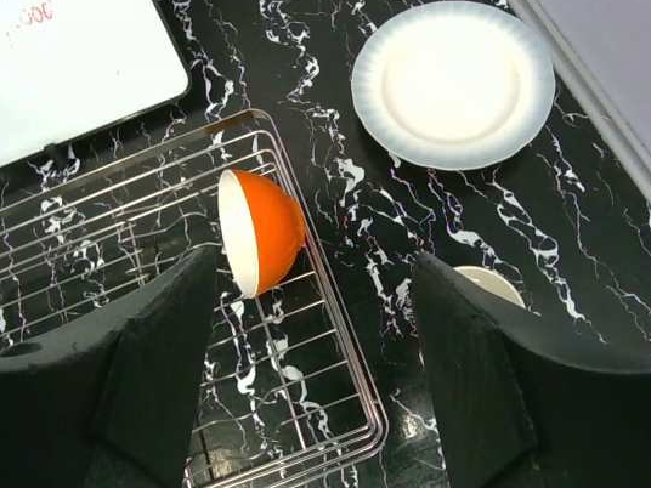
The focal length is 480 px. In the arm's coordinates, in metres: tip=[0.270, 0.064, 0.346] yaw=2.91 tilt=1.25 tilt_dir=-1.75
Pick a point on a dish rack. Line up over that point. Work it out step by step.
Dish rack: pixel (292, 412)
Spot straight below the gripper: (375, 349)
Offset right in the image ≈ -0.080 m
Offset up in the image ≈ -0.056 m
Image right, in the arm's axes = (cos(yaw), sin(yaw)) = (cos(2.91), sin(2.91)) = (-0.973, 0.230)
Image up, in the arm's axes = (-sin(yaw), cos(yaw)) = (-0.230, -0.973)
Move = offset right · image right + offset up · image up = -0.080 · (-0.973, 0.230) + (-0.056) · (-0.230, -0.973) = (0.091, 0.036) m
New position = tip + move = (0.270, 0.064) + (0.091, 0.036) = (0.361, 0.100) m
Length of the move = √(0.091² + 0.036²) = 0.098 m
Lined up before moving (within 0.02 m)? 0.098 ≥ 0.02, so no
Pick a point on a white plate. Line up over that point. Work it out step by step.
White plate: pixel (453, 81)
Spot straight below the gripper: (375, 349)
Offset right in the image ≈ 0.104 m
Offset up in the image ≈ 0.281 m
Image right, in the arm's axes = (cos(yaw), sin(yaw)) = (cos(2.91), sin(2.91)) = (-0.973, 0.230)
Image up, in the arm's axes = (-sin(yaw), cos(yaw)) = (-0.230, -0.973)
Move = offset right · image right + offset up · image up = 0.104 · (-0.973, 0.230) + 0.281 · (-0.230, -0.973) = (-0.166, -0.249) m
New position = tip + move = (0.270, 0.064) + (-0.166, -0.249) = (0.104, -0.185) m
Length of the move = √((-0.166)² + (-0.249)²) = 0.299 m
Lined up before moving (within 0.02 m)? 0.299 ≥ 0.02, so no
